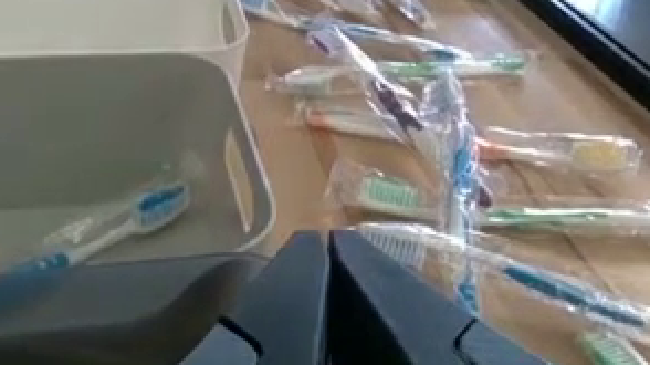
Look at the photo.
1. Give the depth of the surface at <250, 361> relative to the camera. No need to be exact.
3 inches
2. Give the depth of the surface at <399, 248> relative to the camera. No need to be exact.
13 inches
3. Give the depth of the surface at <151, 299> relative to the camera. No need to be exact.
9 inches
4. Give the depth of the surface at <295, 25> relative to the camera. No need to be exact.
21 inches
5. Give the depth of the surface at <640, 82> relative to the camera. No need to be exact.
20 inches
